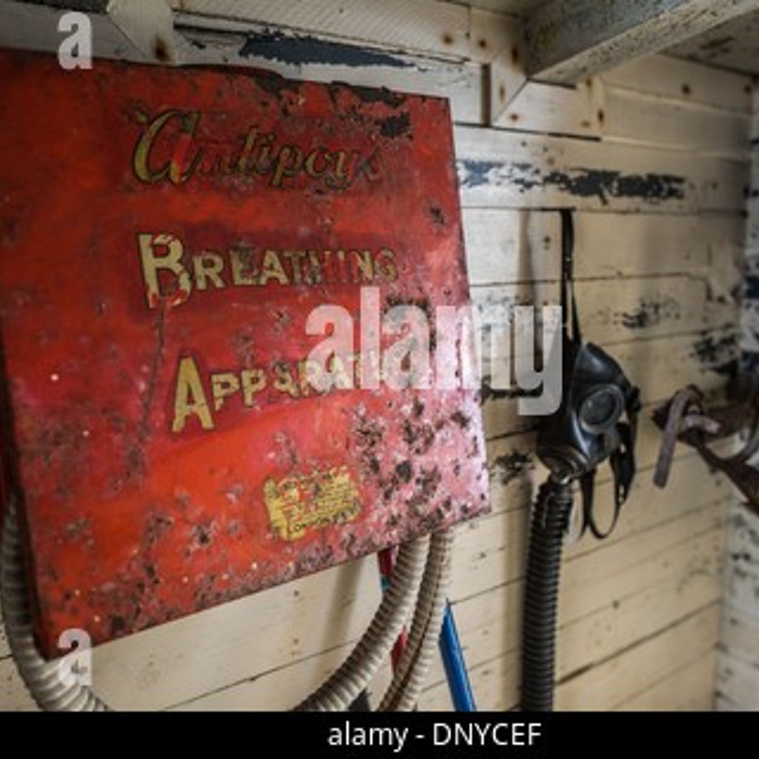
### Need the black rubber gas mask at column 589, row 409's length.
36.4 cm.

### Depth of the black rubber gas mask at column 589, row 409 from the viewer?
85.3 cm.

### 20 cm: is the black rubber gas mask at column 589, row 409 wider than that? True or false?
False.

